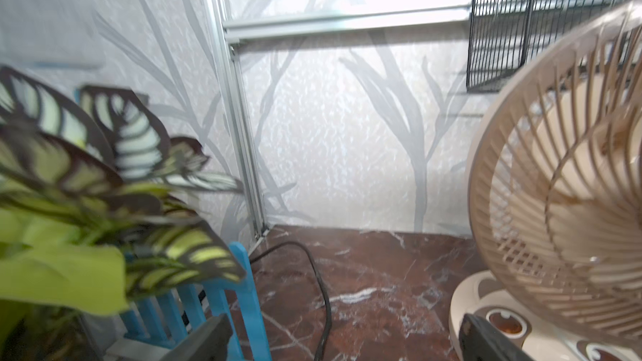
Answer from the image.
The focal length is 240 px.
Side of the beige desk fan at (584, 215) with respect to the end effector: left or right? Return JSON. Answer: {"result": "right"}
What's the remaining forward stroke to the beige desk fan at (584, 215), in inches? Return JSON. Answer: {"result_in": 3.5}
